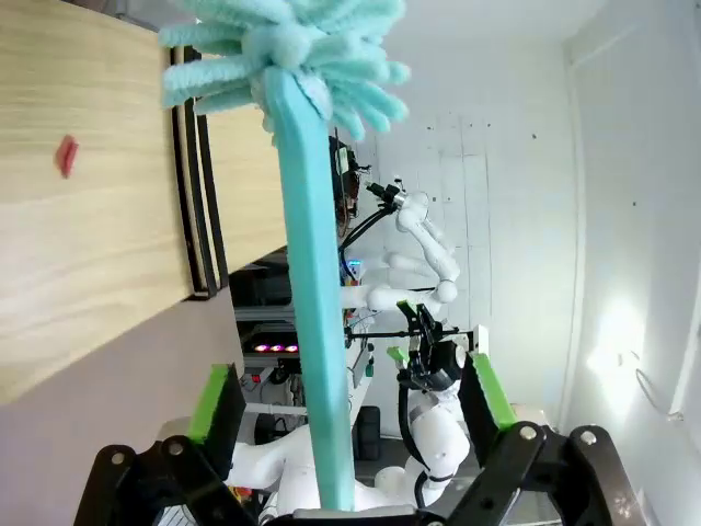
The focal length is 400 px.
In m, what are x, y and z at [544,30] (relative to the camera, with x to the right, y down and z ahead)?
(1.436, -1.770, 2.318)

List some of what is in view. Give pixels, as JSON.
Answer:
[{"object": "flat plastic handle", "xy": [312, 285]}]

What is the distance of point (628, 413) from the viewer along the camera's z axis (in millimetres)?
2061

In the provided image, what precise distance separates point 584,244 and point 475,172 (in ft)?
3.71

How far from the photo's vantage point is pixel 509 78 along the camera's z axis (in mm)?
2813

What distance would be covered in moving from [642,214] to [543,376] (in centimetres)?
206.8

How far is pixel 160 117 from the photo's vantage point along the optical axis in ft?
0.79

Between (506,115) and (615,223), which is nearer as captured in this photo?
(615,223)

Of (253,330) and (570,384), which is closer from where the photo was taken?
(253,330)

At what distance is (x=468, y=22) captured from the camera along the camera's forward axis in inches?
95.76

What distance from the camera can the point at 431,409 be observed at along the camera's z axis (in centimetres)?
73.8

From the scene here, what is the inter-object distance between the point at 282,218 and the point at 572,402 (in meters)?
3.90

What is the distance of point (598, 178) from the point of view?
8.297 feet

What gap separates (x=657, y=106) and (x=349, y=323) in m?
2.26

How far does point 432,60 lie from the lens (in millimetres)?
2947

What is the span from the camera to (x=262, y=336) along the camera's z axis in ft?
8.41

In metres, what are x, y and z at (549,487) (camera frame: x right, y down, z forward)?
(0.055, 0.061, 0.089)

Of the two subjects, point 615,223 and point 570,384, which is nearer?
point 615,223
